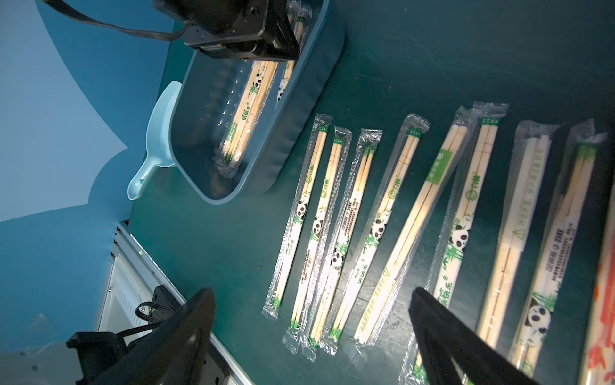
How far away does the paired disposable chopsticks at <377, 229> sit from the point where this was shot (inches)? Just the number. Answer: 8
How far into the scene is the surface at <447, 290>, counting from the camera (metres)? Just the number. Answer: 0.17
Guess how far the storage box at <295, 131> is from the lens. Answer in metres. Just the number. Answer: 0.24
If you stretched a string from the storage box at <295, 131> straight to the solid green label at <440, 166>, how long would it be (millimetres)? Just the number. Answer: 143
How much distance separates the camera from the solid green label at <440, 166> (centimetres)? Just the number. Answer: 18
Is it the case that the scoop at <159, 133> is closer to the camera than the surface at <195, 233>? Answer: no
